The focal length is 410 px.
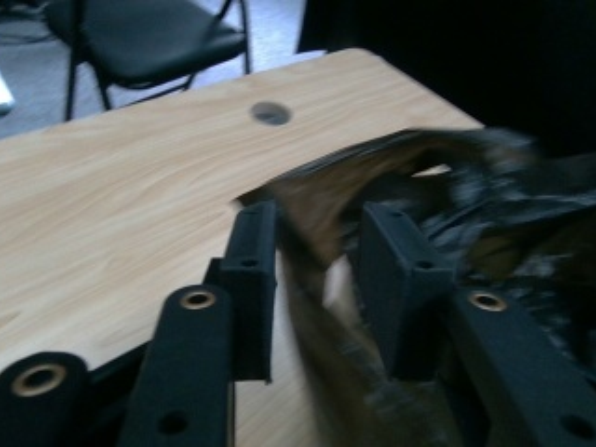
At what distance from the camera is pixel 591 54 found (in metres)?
1.059

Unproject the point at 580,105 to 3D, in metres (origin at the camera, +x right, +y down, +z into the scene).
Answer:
(0.764, -0.321, 1.121)

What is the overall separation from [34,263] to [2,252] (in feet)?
0.088

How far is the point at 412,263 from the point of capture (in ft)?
0.258

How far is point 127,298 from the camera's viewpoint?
11.69 inches

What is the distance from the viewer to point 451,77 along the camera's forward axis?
132.1 centimetres

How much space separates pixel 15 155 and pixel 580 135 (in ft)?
4.316

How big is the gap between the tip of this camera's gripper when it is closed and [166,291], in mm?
225

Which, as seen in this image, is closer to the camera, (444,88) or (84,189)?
(84,189)

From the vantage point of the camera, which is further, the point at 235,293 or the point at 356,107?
the point at 356,107

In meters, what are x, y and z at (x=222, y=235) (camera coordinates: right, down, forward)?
(-0.066, 0.011, 0.352)

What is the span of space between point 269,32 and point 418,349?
6.743 feet

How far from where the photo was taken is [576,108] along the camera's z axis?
1128 millimetres

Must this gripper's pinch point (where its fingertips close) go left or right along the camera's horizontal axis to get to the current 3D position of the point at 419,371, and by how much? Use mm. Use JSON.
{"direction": "right", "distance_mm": 20}

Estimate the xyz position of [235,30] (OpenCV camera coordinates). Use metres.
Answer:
(-0.153, -0.471, 0.980)

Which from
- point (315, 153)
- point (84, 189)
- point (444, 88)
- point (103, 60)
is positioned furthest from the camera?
point (444, 88)

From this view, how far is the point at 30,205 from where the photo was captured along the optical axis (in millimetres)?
335

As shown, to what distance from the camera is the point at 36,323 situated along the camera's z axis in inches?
10.69

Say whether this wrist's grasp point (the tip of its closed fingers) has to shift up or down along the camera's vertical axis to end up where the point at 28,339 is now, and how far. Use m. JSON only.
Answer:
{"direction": "down", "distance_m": 0.071}

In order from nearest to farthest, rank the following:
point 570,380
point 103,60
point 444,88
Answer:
point 570,380 < point 103,60 < point 444,88

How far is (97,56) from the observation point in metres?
0.791

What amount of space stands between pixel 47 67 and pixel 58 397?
1.809 meters

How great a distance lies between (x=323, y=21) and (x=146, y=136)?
118.2 centimetres

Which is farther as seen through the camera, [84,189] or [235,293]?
[84,189]

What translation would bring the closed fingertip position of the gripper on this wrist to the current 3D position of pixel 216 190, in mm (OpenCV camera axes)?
(-83, -39, 273)

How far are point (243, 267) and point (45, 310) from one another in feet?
0.882

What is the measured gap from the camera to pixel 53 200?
0.344 m
